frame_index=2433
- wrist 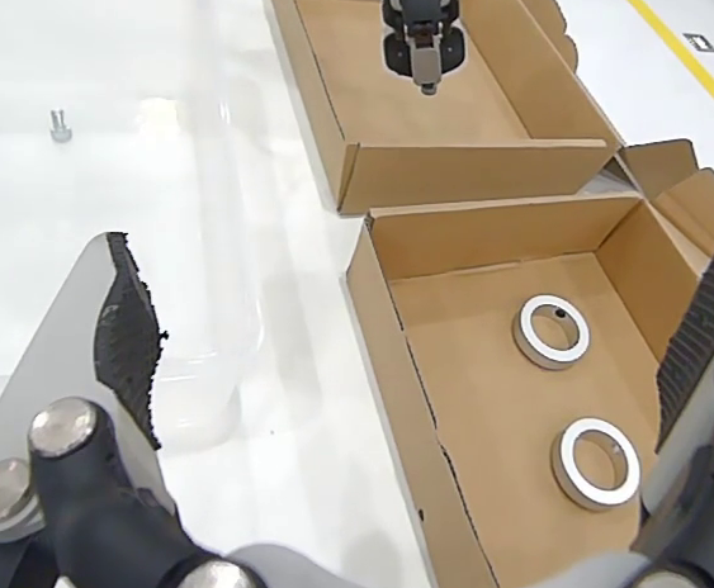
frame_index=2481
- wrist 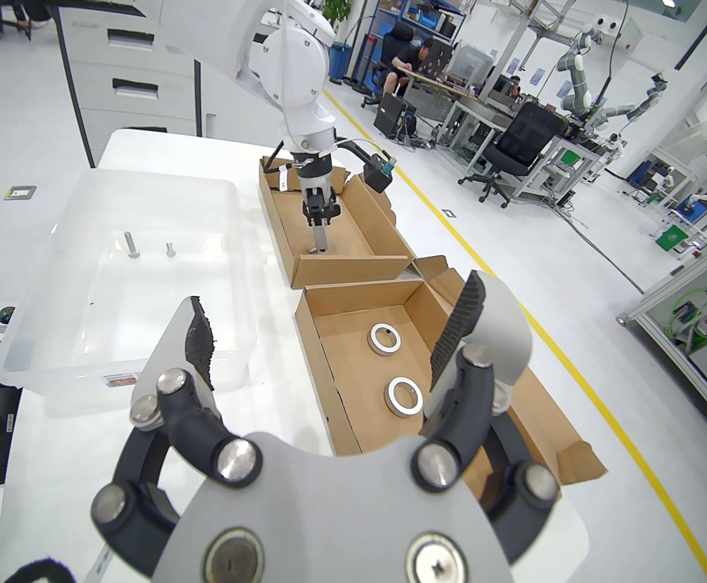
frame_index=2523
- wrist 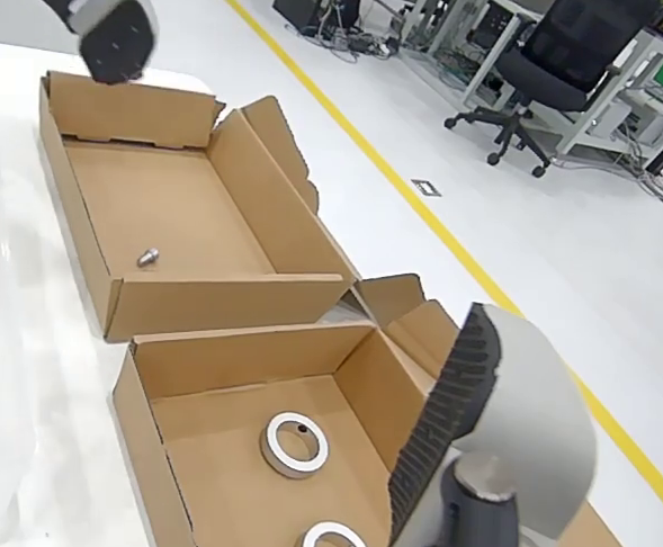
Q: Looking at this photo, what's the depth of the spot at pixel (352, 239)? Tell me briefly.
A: Roughly 84.1 in.
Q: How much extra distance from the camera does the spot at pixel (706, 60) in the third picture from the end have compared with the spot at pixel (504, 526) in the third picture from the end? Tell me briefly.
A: Around 72.2 in, I think.
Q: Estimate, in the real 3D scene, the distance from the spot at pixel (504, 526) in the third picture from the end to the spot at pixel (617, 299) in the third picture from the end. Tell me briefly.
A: ~7.6 in
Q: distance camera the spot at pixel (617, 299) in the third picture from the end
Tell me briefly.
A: About 17.3 in.
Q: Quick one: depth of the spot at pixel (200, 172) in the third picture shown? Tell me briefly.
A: That's 25.4 in.
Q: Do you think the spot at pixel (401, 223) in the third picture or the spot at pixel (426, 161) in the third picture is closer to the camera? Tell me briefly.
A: Should be the spot at pixel (401, 223) in the third picture.
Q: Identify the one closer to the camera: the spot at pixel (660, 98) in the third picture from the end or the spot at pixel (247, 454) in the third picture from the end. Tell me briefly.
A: The spot at pixel (247, 454) in the third picture from the end, I think.
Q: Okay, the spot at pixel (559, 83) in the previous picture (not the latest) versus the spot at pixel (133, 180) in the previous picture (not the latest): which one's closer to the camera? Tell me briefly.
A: Pretty sure it's the spot at pixel (133, 180) in the previous picture (not the latest).
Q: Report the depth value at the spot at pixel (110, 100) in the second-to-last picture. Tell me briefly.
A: About 31.3 in.
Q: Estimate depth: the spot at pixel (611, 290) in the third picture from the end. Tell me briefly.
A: Close to 17.5 in.
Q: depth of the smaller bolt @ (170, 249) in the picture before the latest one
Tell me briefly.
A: I'd say 15.7 in.
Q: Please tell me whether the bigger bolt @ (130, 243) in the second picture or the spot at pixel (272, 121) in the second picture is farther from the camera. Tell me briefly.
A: The spot at pixel (272, 121) in the second picture, it's more distant.
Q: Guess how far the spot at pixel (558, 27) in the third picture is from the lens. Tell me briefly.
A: Maybe 135.6 in.
